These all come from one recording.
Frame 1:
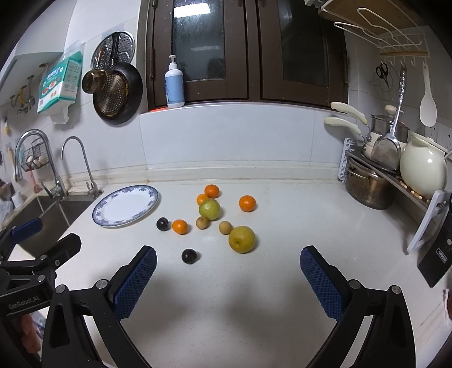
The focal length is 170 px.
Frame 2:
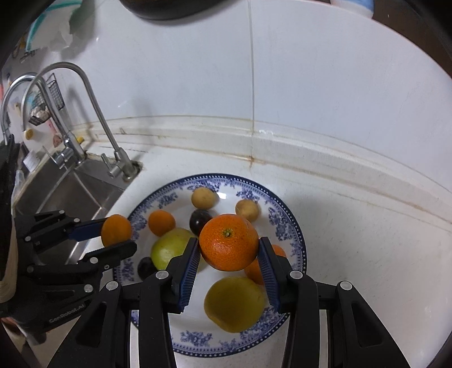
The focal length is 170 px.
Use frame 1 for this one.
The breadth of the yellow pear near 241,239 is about 0.051 metres.
